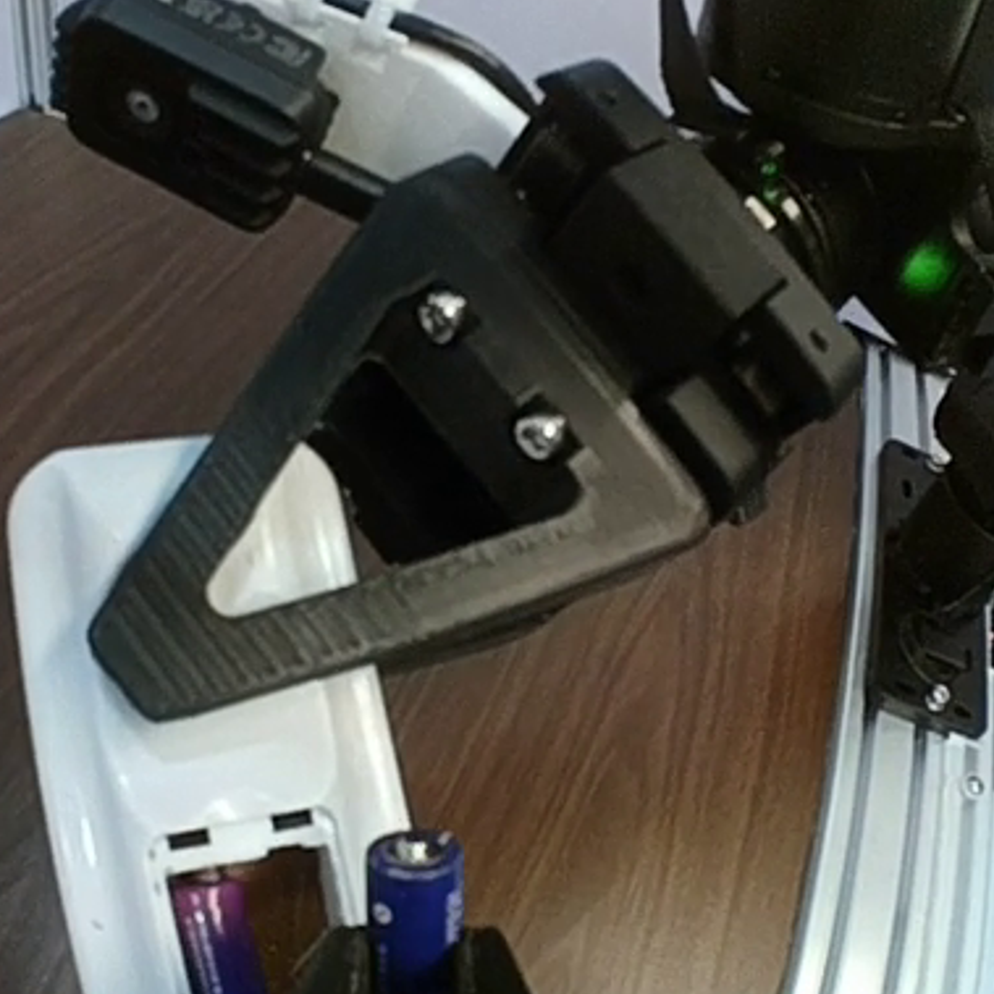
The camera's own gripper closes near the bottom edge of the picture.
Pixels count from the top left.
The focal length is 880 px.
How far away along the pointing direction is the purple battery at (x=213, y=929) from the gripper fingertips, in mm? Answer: roughly 6 millimetres
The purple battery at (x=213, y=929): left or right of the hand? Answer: left
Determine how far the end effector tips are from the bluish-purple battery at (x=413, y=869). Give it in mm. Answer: roughly 22 millimetres
